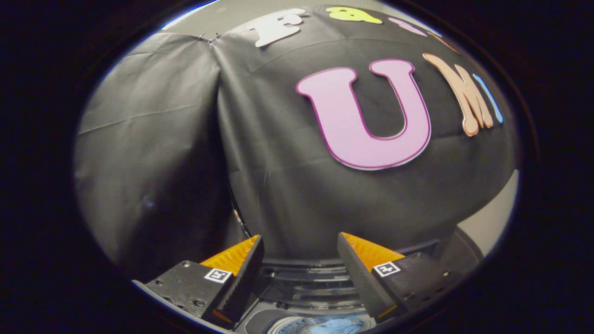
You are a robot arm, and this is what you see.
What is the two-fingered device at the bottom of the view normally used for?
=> Grasping and holding objects
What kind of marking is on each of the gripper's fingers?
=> A black and white square marker
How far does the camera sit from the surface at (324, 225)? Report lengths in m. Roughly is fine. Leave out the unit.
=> 0.34
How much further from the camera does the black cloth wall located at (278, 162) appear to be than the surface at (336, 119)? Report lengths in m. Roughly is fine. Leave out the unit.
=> 0.06
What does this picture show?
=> A fisheye view from a gripper with two orange-tipped fingers facing a black sheet decorated with colorful cut-out letters.
